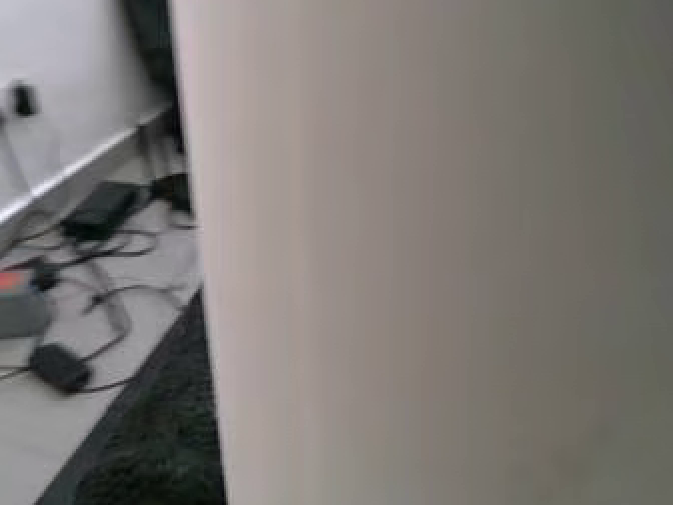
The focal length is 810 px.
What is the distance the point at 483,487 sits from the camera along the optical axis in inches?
1.96

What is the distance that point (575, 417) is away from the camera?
0.155ft

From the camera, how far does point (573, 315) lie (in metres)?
0.045

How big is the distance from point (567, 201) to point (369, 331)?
0.014 metres

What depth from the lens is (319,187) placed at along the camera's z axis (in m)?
0.046

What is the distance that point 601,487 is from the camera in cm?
4.9

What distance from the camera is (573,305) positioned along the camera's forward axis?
4.5 cm

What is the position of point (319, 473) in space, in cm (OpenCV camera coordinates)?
(-0.1, 1.4, 5.3)

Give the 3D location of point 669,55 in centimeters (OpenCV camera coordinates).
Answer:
(1.7, -1.0, 4.0)

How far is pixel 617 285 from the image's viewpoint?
0.044 meters

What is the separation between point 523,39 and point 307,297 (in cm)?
1.9

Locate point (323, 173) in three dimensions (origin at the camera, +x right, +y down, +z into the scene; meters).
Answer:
(-0.001, -0.004, 0.046)

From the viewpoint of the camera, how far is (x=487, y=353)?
46mm

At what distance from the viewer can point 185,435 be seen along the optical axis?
70 millimetres

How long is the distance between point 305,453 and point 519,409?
0.047ft
